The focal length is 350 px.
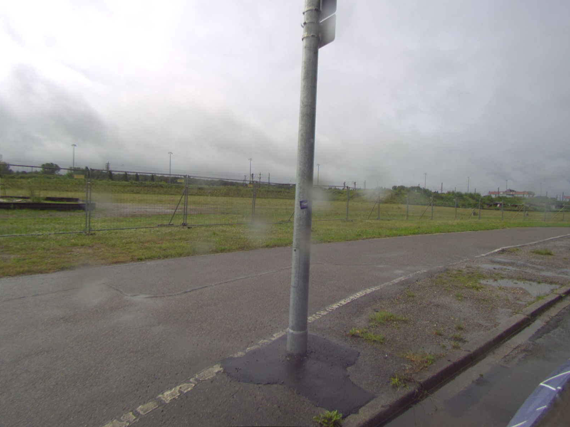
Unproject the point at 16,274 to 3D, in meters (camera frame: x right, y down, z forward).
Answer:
(-4.10, 0.90, 5.20)

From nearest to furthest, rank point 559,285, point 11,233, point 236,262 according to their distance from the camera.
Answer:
point 236,262 → point 559,285 → point 11,233

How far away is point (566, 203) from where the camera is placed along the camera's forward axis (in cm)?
3819

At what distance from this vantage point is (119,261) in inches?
253

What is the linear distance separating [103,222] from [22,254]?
312 inches

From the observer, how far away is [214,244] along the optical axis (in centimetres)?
857

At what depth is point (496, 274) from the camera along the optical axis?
7.84m

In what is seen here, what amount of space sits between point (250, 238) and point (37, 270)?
556 centimetres

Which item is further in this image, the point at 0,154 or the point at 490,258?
the point at 0,154

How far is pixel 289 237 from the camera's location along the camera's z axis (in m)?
10.4

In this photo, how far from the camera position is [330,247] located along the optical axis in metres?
9.54

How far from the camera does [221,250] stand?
803cm

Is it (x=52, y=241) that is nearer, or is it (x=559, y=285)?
(x=559, y=285)

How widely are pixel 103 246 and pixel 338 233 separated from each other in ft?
24.9

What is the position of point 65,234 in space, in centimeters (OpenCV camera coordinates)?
(-639, 60, 998)

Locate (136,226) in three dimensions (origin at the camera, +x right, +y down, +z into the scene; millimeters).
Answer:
(-5574, 472, 13048)

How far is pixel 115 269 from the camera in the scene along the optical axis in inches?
230

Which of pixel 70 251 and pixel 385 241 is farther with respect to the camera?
pixel 385 241

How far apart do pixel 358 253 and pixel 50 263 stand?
22.0 feet

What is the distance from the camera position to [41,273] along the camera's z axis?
540 centimetres

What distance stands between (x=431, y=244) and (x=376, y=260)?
427cm

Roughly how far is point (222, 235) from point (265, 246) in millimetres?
1918

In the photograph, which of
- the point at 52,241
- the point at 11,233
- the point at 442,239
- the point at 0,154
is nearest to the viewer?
the point at 52,241
